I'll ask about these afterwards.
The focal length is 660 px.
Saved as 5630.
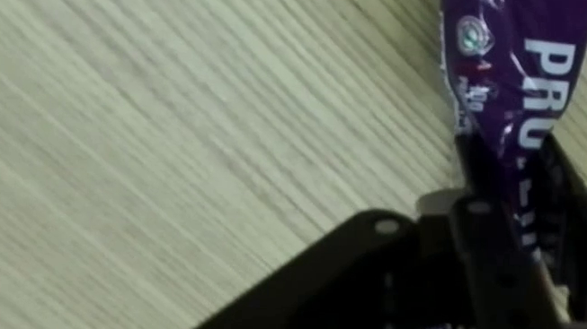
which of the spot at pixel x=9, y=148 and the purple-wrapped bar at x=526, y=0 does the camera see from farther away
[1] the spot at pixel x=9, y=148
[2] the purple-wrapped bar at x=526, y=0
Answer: 1
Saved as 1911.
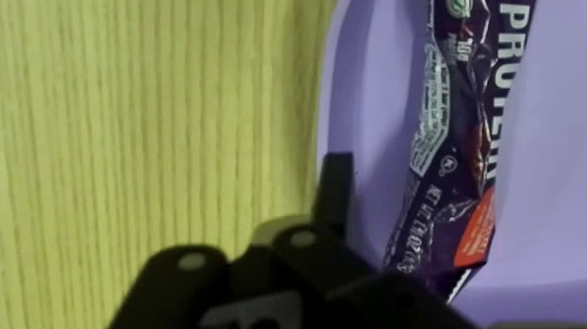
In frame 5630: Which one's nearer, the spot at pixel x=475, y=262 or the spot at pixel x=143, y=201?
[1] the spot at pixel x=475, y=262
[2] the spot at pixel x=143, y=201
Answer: 1
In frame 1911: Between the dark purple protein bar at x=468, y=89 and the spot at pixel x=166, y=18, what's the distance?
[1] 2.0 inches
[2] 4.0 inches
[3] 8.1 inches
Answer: 2
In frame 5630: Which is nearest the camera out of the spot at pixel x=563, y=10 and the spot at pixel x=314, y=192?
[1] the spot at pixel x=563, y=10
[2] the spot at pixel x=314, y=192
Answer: 1
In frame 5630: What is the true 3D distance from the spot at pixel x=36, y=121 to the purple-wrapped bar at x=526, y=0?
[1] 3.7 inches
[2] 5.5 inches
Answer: 2
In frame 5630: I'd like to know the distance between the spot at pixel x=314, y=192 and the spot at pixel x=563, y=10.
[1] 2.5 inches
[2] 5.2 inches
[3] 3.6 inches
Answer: 3
